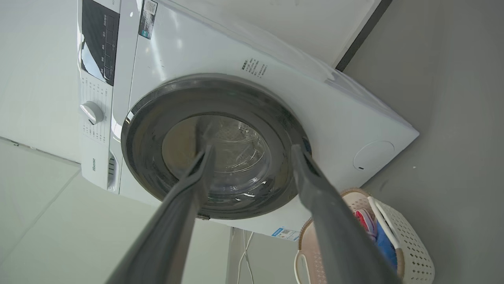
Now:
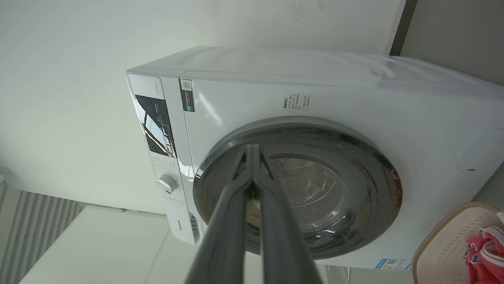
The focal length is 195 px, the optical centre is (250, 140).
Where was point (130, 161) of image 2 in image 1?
[40, 86]
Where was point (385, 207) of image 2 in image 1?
[295, 181]
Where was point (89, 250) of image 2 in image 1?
out of view
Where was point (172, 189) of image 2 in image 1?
[97, 121]
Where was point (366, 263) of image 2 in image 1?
[267, 230]
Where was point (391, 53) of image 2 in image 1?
[337, 67]
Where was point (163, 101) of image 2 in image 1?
[117, 15]
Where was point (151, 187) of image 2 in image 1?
[60, 124]
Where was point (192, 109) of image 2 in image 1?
[148, 36]
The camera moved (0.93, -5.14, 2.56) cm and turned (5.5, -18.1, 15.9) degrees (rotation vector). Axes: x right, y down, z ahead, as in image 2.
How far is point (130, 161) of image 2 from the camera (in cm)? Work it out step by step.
Match in image 1: (40, 86)
Lens distortion: too large to triangulate
Estimated depth ≈ 131.1 cm
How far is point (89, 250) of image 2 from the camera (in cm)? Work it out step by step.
Match in image 1: out of view, so can't triangulate
Estimated depth ≈ 130.8 cm
